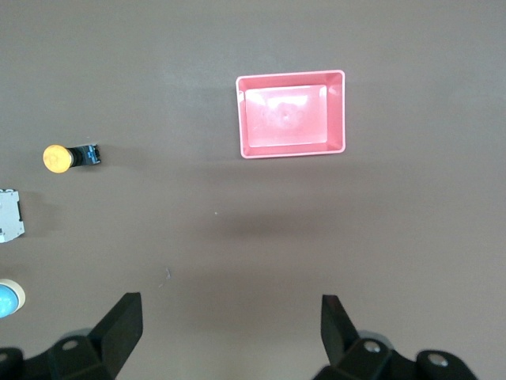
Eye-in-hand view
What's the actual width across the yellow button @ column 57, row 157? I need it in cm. 4.0 cm
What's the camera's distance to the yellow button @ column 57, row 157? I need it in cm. 41.8 cm
